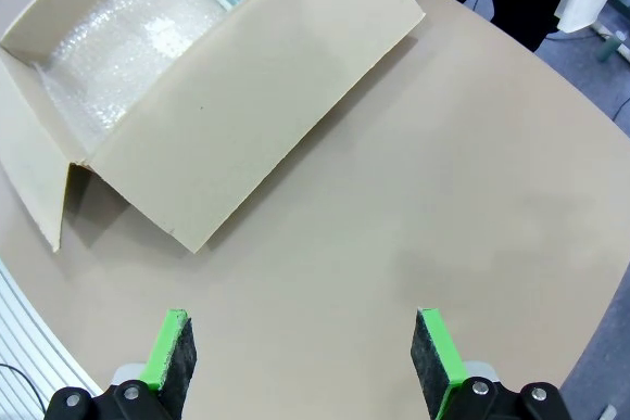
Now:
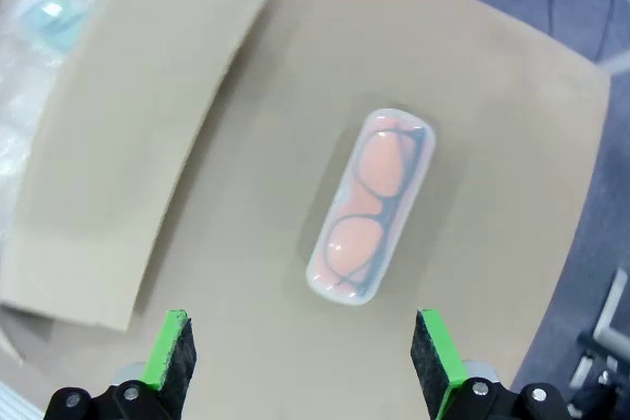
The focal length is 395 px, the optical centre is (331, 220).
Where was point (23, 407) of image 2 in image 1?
[19, 308]
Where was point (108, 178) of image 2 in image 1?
[252, 101]
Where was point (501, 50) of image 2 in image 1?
[584, 128]
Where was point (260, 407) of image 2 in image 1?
[293, 379]
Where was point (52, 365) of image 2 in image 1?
[80, 272]
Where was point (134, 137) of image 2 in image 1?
[288, 79]
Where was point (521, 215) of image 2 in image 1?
[577, 263]
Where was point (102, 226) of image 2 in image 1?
[227, 140]
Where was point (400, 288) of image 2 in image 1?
[466, 295]
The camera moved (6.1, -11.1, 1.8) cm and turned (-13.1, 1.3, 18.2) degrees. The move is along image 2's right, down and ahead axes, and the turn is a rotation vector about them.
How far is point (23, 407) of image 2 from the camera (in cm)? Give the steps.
In image 1: (19, 308)
Lens distortion: too large to triangulate
Estimated depth: about 36.1 cm
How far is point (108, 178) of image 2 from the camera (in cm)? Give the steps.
In image 1: (252, 101)
Lens distortion: too large to triangulate
Estimated depth: about 27.4 cm
